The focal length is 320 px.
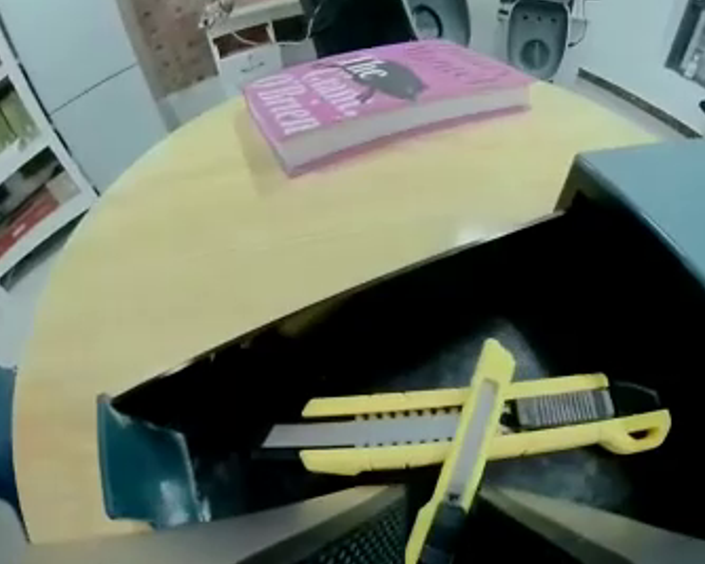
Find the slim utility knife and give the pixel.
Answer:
(450, 503)

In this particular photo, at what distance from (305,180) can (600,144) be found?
0.253 m

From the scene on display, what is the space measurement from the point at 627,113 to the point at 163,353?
302.6cm

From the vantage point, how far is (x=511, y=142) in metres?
0.229

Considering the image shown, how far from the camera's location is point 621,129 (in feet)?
0.779

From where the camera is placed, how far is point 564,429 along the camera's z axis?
0.294 ft

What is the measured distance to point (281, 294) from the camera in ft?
0.576

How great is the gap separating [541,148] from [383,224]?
0.153m

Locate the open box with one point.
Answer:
(144, 461)

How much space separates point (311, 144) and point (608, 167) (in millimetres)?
192

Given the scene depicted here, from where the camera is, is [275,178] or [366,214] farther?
[275,178]

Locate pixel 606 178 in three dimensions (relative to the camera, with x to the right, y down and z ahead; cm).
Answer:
(9.4, -4.4, 9.6)

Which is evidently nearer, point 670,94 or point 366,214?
point 366,214

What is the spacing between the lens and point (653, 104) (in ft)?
5.699

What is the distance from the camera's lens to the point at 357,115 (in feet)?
0.744

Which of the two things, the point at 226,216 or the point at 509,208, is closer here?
the point at 509,208

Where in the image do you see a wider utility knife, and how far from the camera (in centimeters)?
(619, 427), 8.3 centimeters

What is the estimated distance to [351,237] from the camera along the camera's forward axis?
19.1cm

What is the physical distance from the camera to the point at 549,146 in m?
0.222

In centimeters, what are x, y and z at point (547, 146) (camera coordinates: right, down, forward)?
(15.2, -11.8, 22.2)
